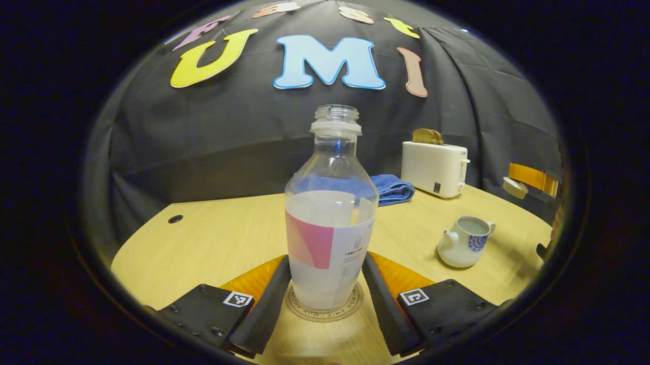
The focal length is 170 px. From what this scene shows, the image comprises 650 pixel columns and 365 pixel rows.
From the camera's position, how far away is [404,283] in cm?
8.1

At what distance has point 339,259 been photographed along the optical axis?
0.312 feet

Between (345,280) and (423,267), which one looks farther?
(423,267)

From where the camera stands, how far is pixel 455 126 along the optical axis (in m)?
0.539

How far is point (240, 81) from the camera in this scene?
1.135 feet

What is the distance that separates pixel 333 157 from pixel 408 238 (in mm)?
243

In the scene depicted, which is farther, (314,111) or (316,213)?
(314,111)

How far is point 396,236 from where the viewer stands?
25.9cm

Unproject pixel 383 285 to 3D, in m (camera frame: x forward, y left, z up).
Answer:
(0.085, -0.039, -0.077)

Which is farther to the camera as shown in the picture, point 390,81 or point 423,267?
point 390,81

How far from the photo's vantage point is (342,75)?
1.304 ft

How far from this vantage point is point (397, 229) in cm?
27.9

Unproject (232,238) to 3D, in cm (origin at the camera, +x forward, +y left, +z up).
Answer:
(27.3, 18.8, -11.9)

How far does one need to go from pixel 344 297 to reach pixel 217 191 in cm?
51.9

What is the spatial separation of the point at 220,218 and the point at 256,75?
1.584 feet

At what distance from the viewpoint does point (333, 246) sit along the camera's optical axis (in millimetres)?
91

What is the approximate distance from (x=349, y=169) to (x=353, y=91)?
471mm
